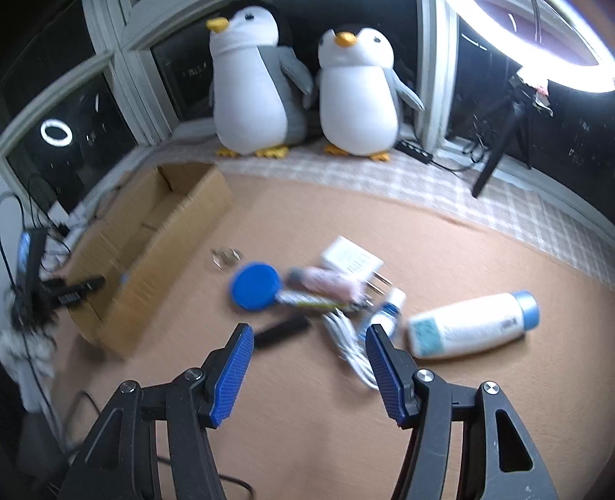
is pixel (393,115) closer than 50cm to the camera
Yes.
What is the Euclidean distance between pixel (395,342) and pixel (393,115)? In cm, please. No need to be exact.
The distance is about 29cm.
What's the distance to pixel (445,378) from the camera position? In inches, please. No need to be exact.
I'd say 6in.
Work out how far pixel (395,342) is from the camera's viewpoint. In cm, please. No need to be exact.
Around 19cm.
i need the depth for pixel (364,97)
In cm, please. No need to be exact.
Close to 25cm.
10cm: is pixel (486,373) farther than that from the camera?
Yes.
